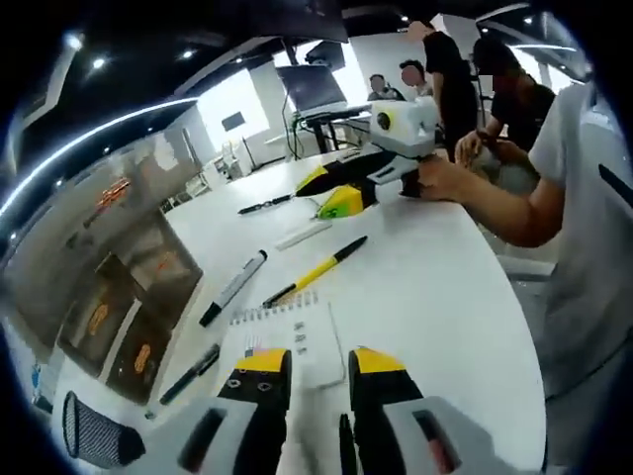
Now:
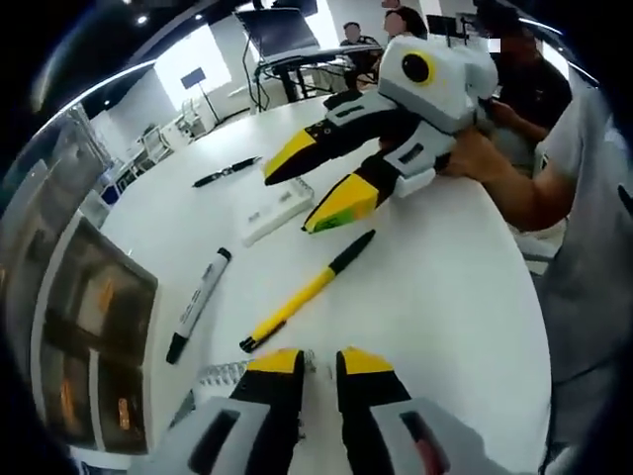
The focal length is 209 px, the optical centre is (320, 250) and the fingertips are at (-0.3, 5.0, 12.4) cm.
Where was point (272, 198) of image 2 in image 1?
[303, 220]
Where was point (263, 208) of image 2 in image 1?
[294, 227]
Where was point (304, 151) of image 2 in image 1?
[319, 178]
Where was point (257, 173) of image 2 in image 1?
[292, 204]
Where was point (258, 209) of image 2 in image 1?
[290, 227]
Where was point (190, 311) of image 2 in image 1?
[230, 287]
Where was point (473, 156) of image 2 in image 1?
[440, 176]
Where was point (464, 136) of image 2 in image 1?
[427, 161]
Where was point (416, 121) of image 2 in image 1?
[393, 156]
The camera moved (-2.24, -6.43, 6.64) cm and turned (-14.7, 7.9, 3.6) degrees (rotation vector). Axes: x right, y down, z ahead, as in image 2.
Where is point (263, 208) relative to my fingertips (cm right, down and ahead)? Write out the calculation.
Match in image 1: (294, 227)
Lens distortion: small
With the camera's turn undone = (294, 227) rotated by (14.7, -7.9, -3.6) degrees = (258, 171)
Parallax in y = 171 - 208 = -37 px
Pixels from centre = 171 - 250 = -79 px
Depth = (focal length × move down - pixels from centre × move ahead) / parallax = (209 × (-6.43) - (-79) × 6.64) / (-37) = (-1343.87 - (-524.56)) / (-37) = -819.31 / (-37) = 22.1 cm
Right of the camera ≈ -6.2 cm
Down from the camera ≈ -4.6 cm
Offset = (right, down, depth) - fingertips = (-6.2, -4.6, 22.1) - (-0.3, 5.0, 12.4) = (-5.9, -9.6, 9.7) cm
Between the fingers? no
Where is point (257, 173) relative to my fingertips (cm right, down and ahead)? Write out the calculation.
Match in image 1: (292, 204)
Lens distortion: too large to triangulate
Depth ≈ 27.4 cm
Right of the camera ≈ -8.9 cm
Down from the camera ≈ -10.9 cm
Offset = (right, down, depth) - fingertips = (-8.9, -10.9, 27.4) - (-0.3, 5.0, 12.4) = (-8.6, -15.9, 15.0) cm
Between the fingers? no
